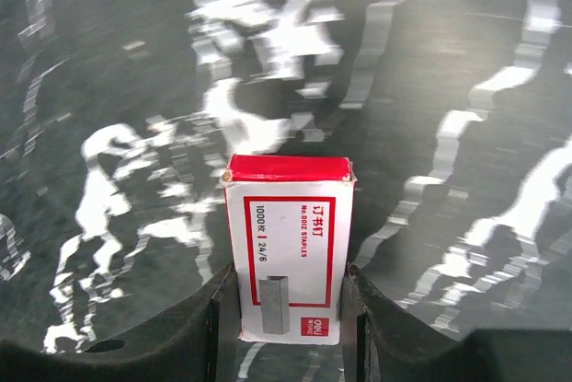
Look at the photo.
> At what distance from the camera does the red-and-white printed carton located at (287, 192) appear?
roughly 11.4 centimeters
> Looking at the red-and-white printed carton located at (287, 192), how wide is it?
roughly 3.6 centimeters
